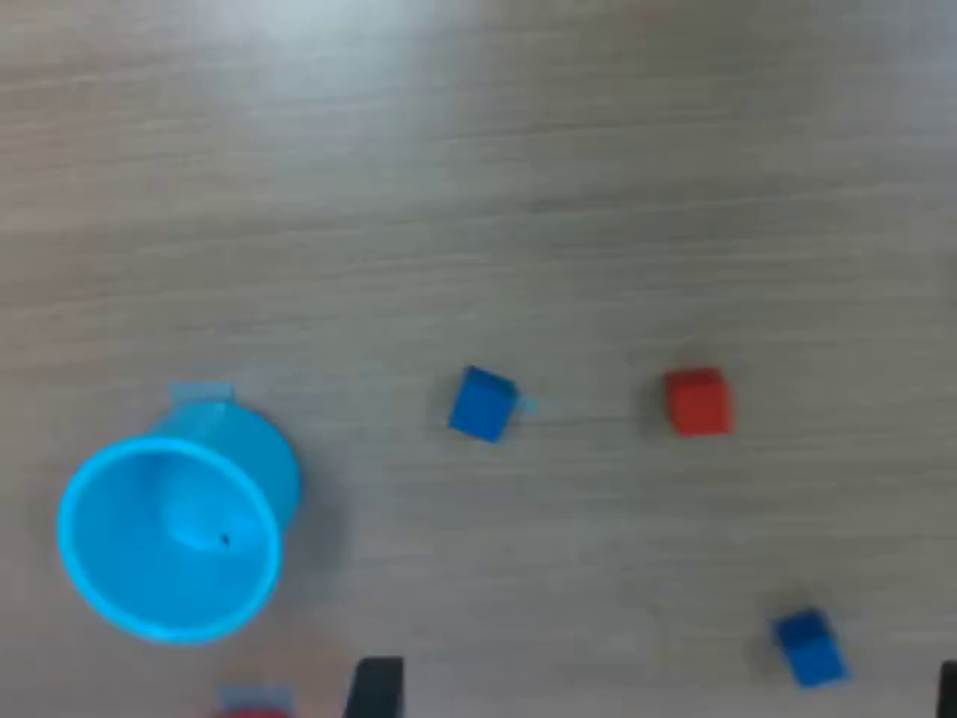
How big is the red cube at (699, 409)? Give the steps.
Real size: about 3.2 cm
Edges: (697, 370), (701, 434)
Size in the image = sqrt((701 - 697)^2 + (434 - 370)^2) = 64 px
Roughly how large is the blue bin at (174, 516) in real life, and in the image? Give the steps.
Real size: about 9.6 cm
Edges: (137, 436), (243, 622)
Size in the image = sqrt((243 - 137)^2 + (622 - 436)^2) = 214 px
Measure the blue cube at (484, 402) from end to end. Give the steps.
Real size: about 3.2 cm
Edges: (471, 435), (495, 376)
Size in the image = sqrt((495 - 471)^2 + (435 - 376)^2) = 64 px
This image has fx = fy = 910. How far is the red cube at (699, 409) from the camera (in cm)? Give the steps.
Distance from the camera = focal length * real size / size in the image = 910 * 3.2 / 64 = 45.5 cm
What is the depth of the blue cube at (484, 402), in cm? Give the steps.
Distance from the camera = focal length * real size / size in the image = 910 * 3.2 / 64 = 45.5 cm
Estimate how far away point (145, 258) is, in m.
0.451
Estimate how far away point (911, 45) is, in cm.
40.9
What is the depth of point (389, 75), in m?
0.423
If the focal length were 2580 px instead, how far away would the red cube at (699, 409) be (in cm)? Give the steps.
Distance from the camera = focal length * real size / size in the image = 2580 * 3.2 / 64 = 129.0 cm
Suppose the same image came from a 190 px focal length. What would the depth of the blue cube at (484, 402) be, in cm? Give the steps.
Distance from the camera = focal length * real size / size in the image = 190 * 3.2 / 64 = 9.5 cm
